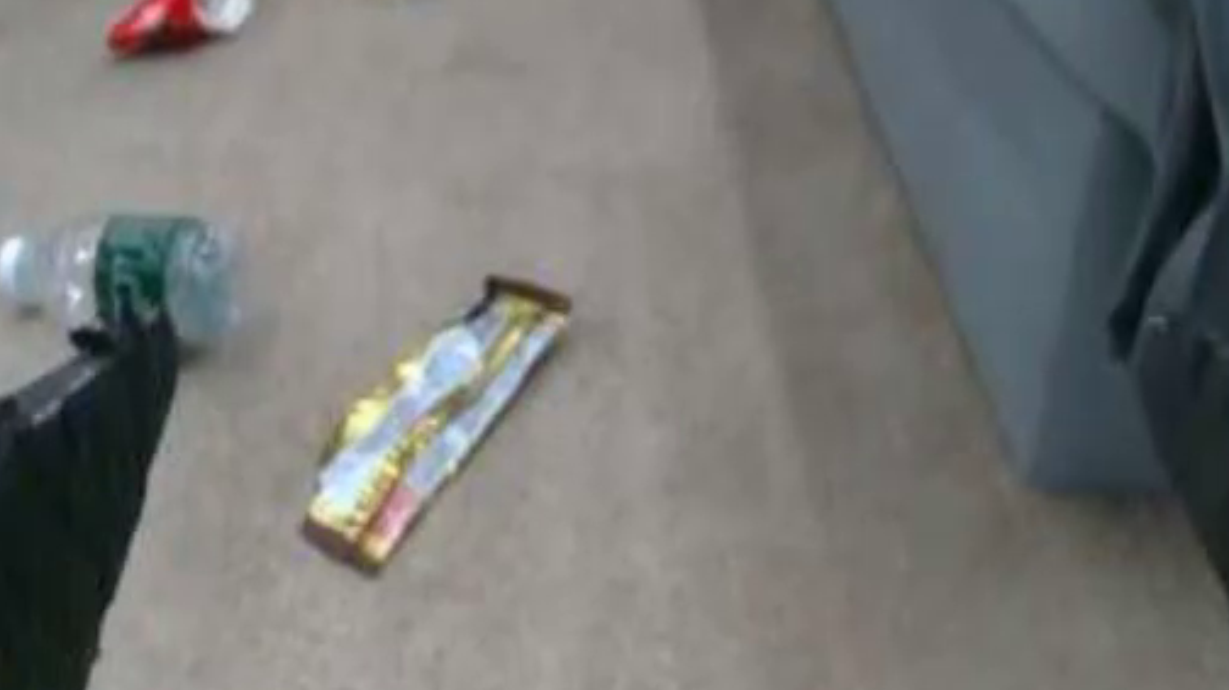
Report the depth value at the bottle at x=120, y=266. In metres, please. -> 0.707 metres
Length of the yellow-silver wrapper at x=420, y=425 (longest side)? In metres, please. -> 0.203 metres
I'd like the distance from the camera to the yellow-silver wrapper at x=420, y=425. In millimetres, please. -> 683 millimetres
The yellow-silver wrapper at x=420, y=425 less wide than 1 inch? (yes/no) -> No
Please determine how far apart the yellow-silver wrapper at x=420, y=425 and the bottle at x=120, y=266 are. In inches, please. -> 7.7 inches
